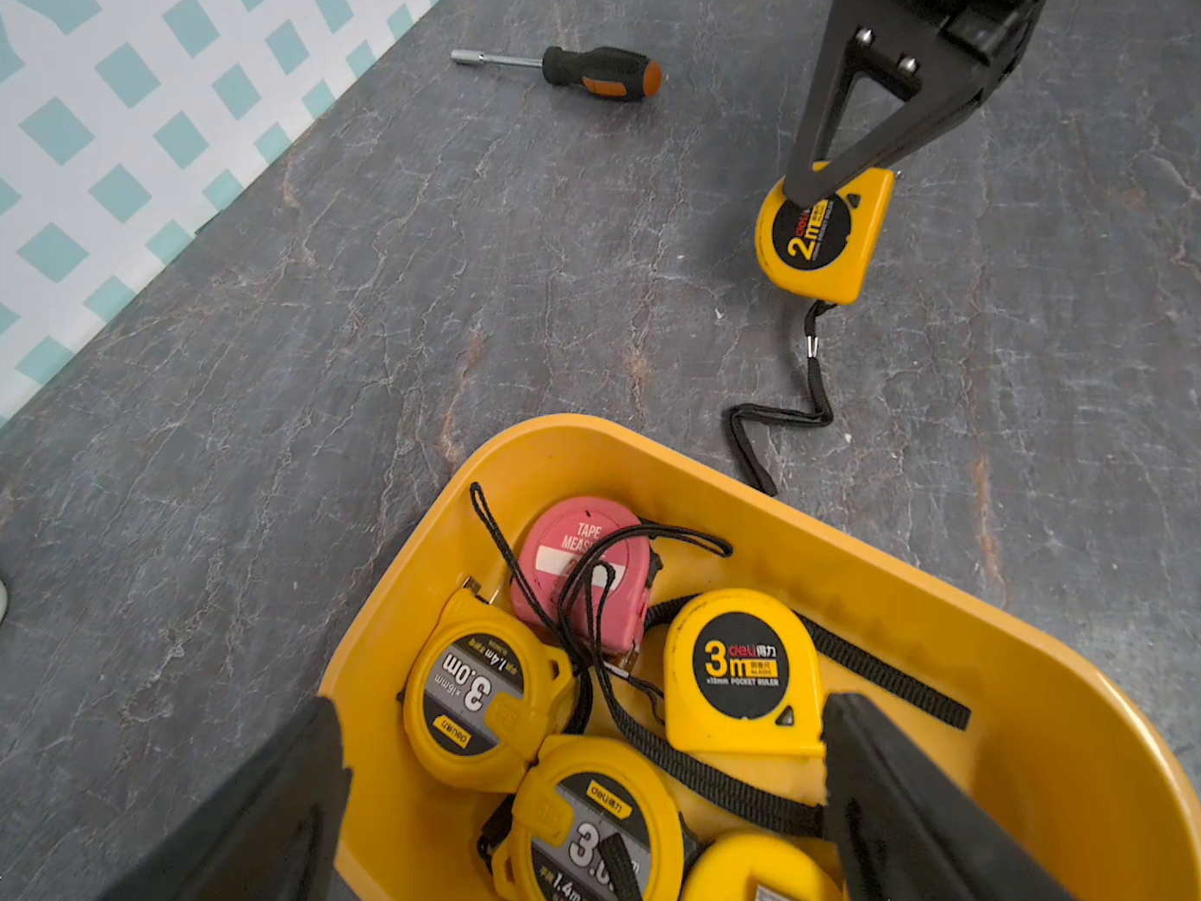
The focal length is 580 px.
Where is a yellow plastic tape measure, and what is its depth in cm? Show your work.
Pixel: (592, 793)
Edges: (509, 834), (684, 844)
Size in the image = √((684 − 509)² + (844 − 834)²) = 175 px
True size ≈ 5.8 cm
Depth = focal length × true size ÷ size in the image = 580 × 5.8 ÷ 175 = 19.2 cm
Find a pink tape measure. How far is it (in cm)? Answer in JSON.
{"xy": [580, 520], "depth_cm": 25.6}
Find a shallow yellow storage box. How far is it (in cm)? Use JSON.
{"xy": [1062, 761], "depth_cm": 17.9}
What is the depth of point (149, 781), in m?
0.260
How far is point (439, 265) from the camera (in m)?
0.386
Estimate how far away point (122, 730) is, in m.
0.274
